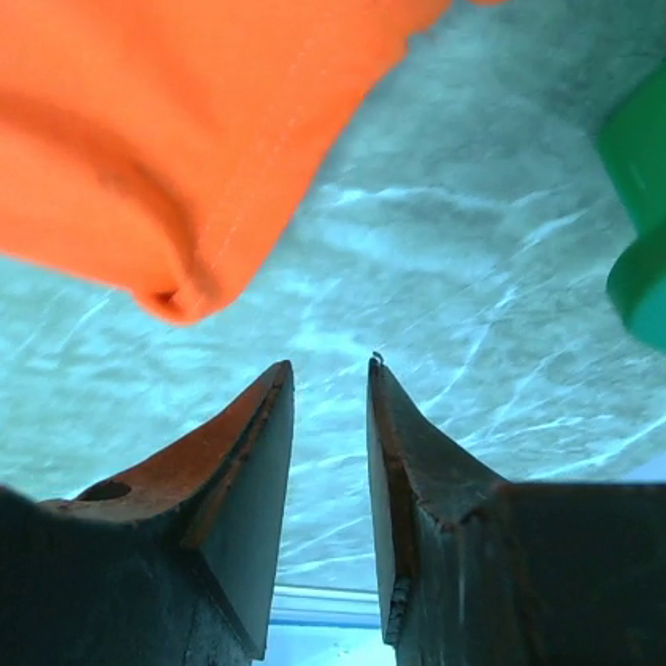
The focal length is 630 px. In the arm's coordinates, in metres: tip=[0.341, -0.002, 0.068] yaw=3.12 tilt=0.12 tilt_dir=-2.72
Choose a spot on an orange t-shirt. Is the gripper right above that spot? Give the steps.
Orange t-shirt: at (103, 103)
Spot straight below the gripper: (314, 227)
Offset right in the picture ≈ -0.049 m
Offset up in the picture ≈ 0.046 m
Picture right, in the arm's axes = (cos(yaw), sin(yaw)) = (cos(3.12), sin(3.12)) = (-1.000, 0.022)
Picture up, in the arm's axes = (-sin(yaw), cos(yaw)) = (-0.022, -1.000)
Move = offset right · picture right + offset up · picture up = -0.049 · (-1.000, 0.022) + 0.046 · (-0.022, -1.000) = (0.048, -0.047) m
New position = tip + move = (0.341, -0.002) + (0.048, -0.047) = (0.389, -0.049) m
Distance to move = √(0.048² + (-0.047)²) = 0.067 m
Lined up (within 0.02 m)? 0.067 ≥ 0.02, so no
